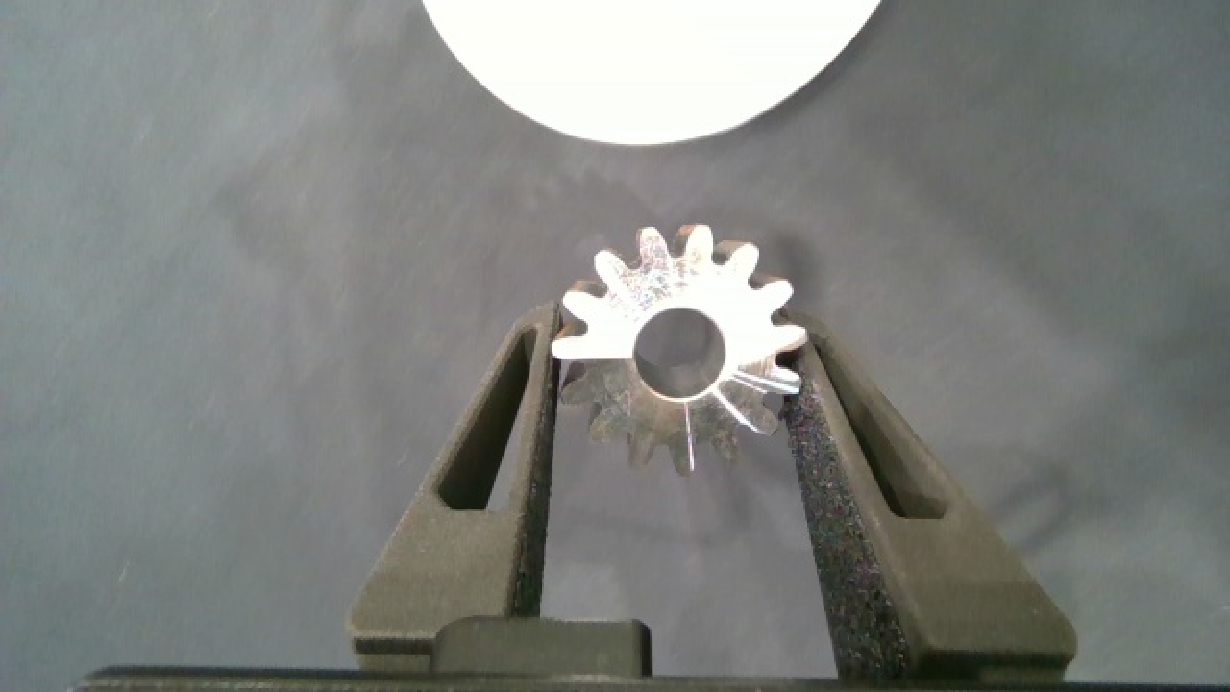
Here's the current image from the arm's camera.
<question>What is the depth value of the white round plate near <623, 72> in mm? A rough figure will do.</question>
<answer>174 mm</answer>
